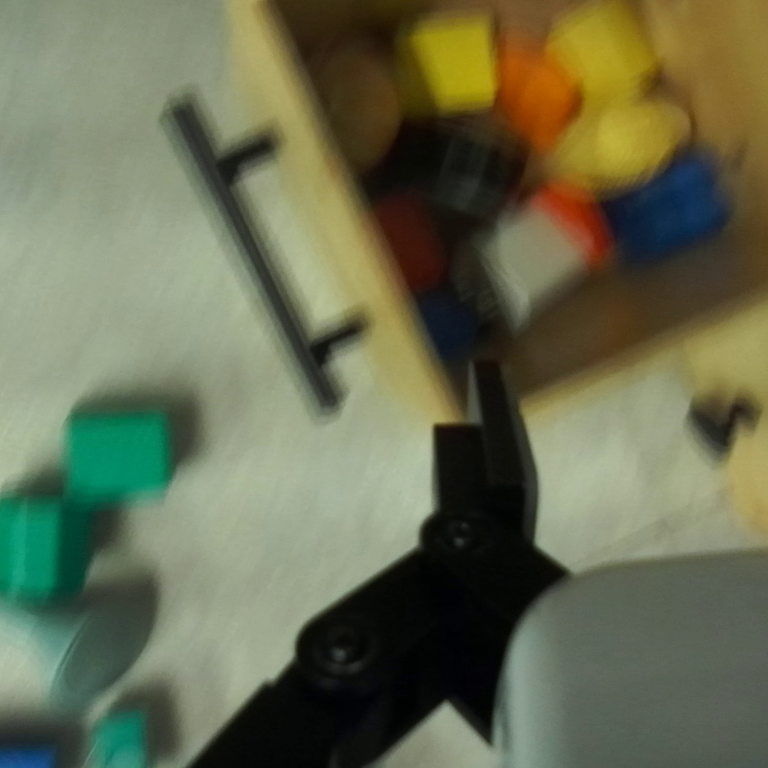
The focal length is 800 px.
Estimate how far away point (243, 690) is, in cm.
39.8
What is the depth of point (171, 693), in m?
0.389
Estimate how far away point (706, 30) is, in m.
0.321
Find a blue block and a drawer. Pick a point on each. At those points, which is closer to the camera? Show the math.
Blue block: pixel (666, 216), depth ≈ 36.1 cm
Drawer: pixel (725, 12), depth ≈ 30.6 cm
Comparison: 30.6 < 36.1
Closer: drawer
